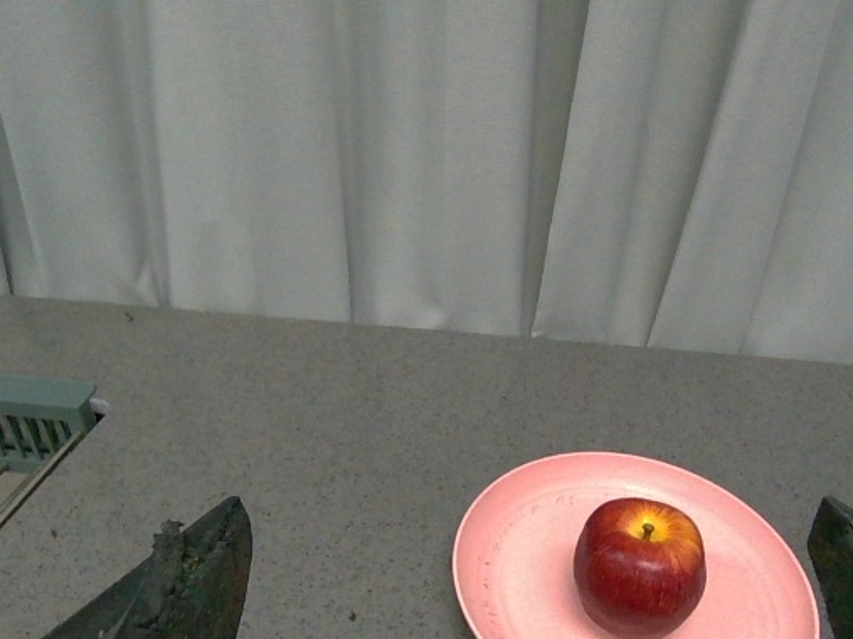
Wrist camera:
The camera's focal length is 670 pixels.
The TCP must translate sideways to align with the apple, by 90 mm to the right.
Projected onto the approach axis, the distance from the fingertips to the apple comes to 202 mm.
